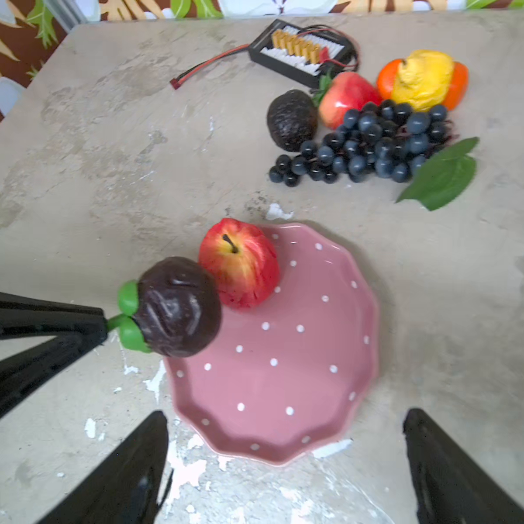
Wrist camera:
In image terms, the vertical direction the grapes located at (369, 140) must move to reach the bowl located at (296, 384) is down.
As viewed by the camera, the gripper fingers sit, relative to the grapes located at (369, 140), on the left.
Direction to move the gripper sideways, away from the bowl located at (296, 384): left.
